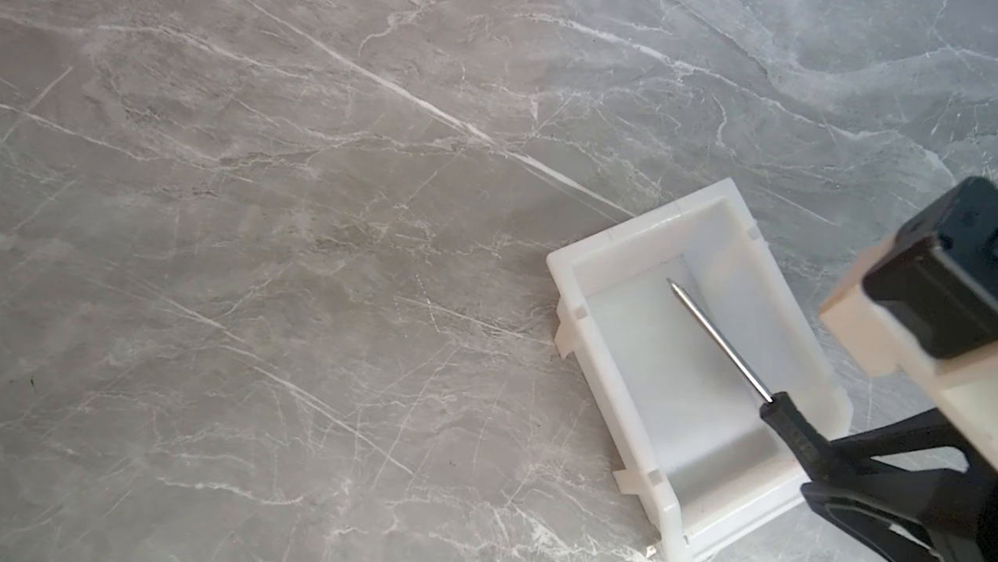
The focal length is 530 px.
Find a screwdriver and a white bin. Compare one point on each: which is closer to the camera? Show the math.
Screwdriver: at (780, 413), depth: about 24.5 cm
White bin: at (712, 472), depth: about 34.7 cm
Depths: 24.5 < 34.7
Answer: screwdriver
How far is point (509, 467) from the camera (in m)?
0.335
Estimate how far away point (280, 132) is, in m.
0.369
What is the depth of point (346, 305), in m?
0.347
